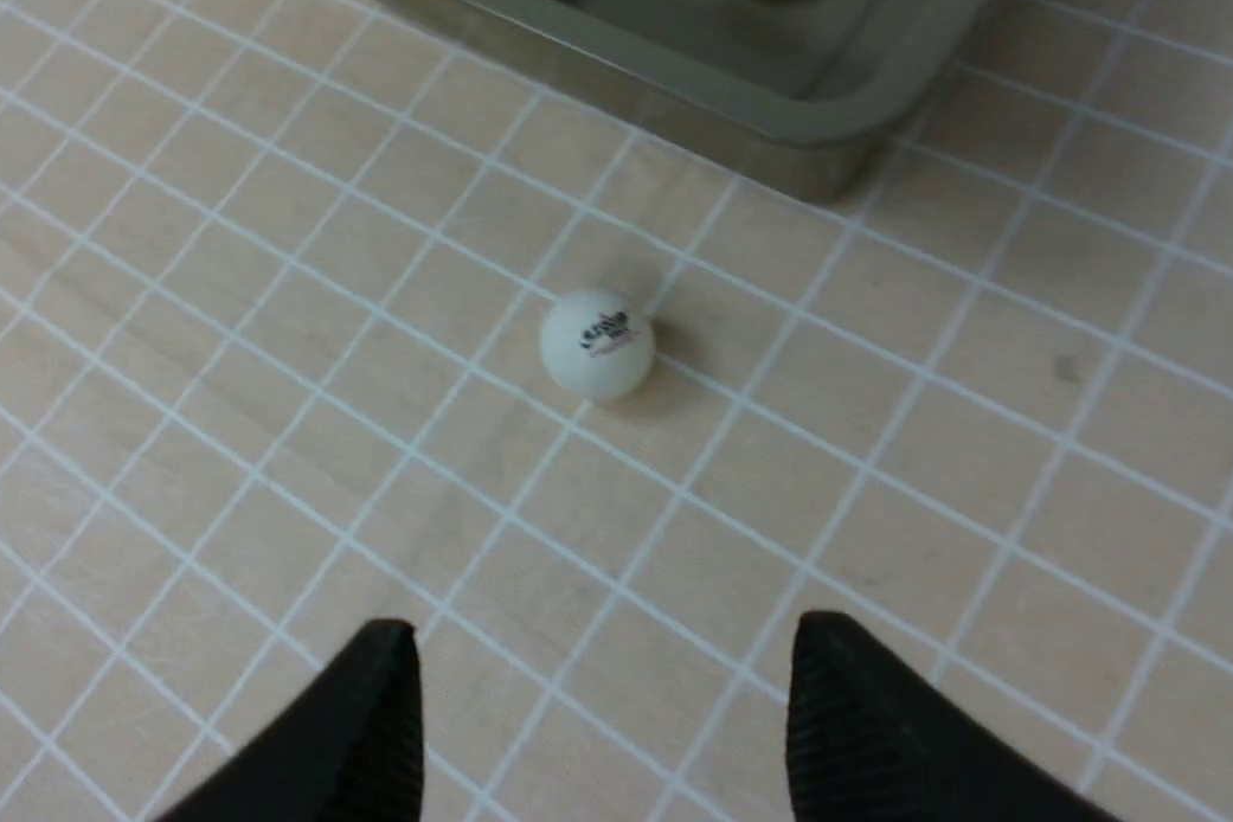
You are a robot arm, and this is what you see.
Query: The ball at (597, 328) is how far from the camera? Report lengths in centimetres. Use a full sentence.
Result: From the lens, the ball at (597, 328) is about 36.0 centimetres away.
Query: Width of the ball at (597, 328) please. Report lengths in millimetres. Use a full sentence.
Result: The width of the ball at (597, 328) is 40 millimetres.
